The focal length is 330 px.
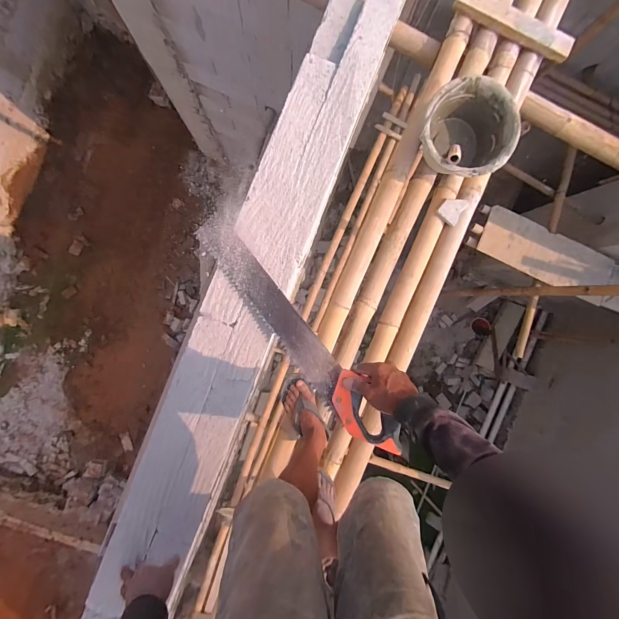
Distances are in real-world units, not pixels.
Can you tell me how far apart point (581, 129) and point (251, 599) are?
1552 mm

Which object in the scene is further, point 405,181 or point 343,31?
point 405,181

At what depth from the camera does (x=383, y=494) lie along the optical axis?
613 mm

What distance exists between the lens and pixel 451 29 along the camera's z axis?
997mm

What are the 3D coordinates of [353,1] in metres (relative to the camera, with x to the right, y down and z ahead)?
(0.097, -0.679, 0.717)

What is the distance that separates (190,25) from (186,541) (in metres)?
2.491

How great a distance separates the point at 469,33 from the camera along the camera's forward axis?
0.986 meters

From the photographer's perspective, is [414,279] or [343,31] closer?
[343,31]

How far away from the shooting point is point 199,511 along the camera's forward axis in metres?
0.637

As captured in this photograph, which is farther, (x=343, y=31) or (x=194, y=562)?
(x=194, y=562)

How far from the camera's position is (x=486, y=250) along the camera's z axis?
2.590m

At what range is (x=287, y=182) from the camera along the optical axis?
2.177 feet

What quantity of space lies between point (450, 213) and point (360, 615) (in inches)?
38.90

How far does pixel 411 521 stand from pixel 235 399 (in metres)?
0.412

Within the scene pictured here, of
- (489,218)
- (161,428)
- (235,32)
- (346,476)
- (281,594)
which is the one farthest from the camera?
(489,218)

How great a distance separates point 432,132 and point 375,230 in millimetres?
326

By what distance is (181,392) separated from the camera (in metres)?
0.642

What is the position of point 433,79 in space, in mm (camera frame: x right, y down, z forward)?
(382, -708, 1002)

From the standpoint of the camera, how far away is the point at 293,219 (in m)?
0.664

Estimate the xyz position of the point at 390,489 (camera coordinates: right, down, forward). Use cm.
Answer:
(16.2, 35.8, 64.6)

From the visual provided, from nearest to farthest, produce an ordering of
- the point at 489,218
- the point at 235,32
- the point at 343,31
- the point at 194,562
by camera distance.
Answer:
the point at 343,31 < the point at 194,562 < the point at 235,32 < the point at 489,218

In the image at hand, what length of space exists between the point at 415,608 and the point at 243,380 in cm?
44.2

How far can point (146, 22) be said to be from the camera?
202.5 cm
